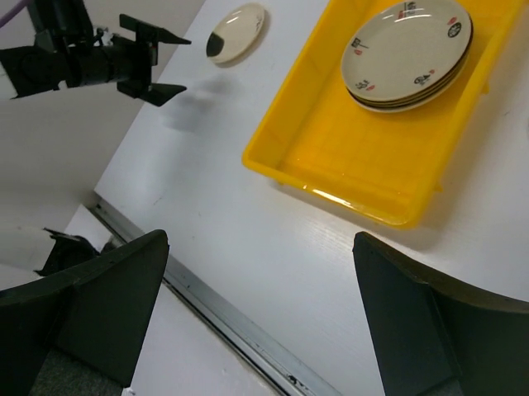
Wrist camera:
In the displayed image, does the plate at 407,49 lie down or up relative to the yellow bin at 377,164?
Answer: up
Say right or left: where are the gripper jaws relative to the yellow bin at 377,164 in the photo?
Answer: left
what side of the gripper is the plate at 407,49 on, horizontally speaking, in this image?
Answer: right
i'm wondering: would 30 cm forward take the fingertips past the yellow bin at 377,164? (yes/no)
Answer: yes
